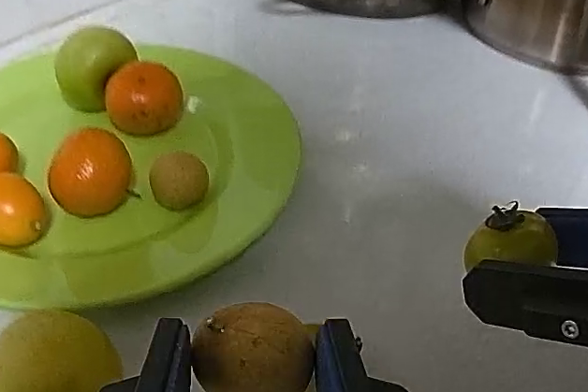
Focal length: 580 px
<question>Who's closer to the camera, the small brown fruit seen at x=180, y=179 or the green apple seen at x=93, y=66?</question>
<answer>the small brown fruit</answer>
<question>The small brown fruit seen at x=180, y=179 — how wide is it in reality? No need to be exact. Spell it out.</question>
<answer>three centimetres</answer>
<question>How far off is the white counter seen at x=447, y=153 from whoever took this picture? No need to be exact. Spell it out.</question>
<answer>thirty-three centimetres</answer>
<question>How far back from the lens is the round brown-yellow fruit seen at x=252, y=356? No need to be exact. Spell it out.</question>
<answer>twelve centimetres</answer>
